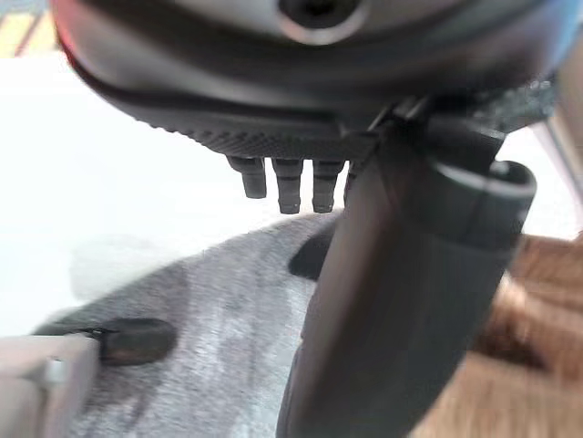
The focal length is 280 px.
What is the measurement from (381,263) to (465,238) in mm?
23

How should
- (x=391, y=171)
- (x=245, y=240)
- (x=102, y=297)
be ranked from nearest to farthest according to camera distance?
1. (x=391, y=171)
2. (x=102, y=297)
3. (x=245, y=240)

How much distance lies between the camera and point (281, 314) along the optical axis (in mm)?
595

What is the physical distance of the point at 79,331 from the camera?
414mm

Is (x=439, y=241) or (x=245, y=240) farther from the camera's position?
(x=245, y=240)

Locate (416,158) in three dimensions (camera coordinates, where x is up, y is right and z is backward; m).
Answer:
(0.018, 0.028, -0.068)

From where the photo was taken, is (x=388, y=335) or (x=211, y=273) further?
(x=211, y=273)

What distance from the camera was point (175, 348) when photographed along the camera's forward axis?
48.1cm

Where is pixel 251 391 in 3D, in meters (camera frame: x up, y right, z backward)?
(-0.310, -0.102, -0.531)

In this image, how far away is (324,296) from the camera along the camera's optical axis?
103mm

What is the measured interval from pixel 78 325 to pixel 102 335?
0.055 meters

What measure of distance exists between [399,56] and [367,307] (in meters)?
0.066

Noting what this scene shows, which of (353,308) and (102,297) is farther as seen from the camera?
(102,297)

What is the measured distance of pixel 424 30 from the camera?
4.4cm

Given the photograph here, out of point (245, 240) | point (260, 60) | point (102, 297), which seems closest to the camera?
point (260, 60)

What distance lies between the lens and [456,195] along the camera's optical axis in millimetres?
64

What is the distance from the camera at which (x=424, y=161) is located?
67mm

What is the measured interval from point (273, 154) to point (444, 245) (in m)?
0.058

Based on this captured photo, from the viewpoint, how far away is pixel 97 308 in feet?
1.432

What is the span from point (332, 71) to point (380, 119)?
0.70 inches

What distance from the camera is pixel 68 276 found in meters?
0.428

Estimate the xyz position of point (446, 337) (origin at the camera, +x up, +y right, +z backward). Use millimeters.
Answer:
(-30, 40, -77)

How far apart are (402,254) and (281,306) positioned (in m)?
0.552
